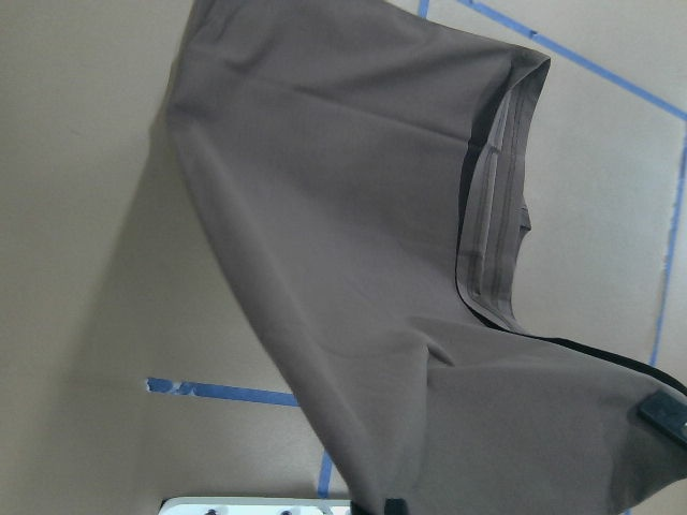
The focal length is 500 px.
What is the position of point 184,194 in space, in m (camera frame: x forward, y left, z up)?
(0.381, 0.122, 0.050)

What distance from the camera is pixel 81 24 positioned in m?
0.35

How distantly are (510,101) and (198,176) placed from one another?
0.32 m

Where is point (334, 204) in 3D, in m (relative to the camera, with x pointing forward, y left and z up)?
(0.425, 0.008, 0.048)

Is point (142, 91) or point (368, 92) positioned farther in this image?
point (368, 92)

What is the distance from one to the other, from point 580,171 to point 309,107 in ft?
1.01

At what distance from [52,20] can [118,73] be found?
0.173 ft

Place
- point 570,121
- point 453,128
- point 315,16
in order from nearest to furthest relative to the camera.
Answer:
point 315,16
point 453,128
point 570,121

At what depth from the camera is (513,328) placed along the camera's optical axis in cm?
48.9

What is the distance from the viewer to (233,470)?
397 millimetres

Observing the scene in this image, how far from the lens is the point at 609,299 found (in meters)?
0.56

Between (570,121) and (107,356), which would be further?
(570,121)

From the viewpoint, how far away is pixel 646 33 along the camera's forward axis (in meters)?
0.58

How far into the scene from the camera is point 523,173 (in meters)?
0.51

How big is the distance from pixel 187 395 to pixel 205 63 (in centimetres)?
25.3

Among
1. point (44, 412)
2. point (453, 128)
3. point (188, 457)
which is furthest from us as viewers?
point (453, 128)

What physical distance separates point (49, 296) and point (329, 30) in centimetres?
30.1

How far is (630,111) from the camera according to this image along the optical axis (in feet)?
1.86

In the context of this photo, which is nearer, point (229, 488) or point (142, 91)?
point (142, 91)

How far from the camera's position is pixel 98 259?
1.178 ft

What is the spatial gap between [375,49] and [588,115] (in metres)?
0.26

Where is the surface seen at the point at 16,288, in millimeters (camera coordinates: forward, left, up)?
(340, 224, -19)

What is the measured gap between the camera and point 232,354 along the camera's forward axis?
0.40 metres
